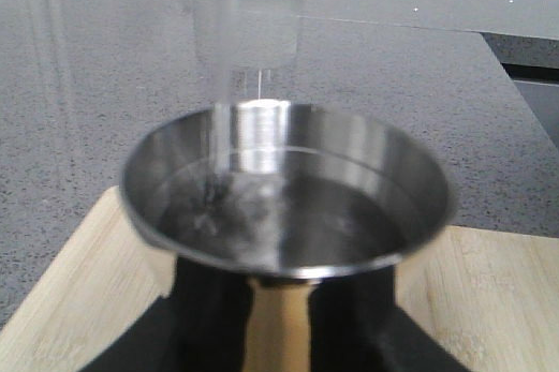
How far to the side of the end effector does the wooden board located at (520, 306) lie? 12 centimeters to the right
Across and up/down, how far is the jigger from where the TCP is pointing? 0 centimeters to the right, 3 centimeters up
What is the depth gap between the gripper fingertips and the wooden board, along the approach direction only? 11 centimeters
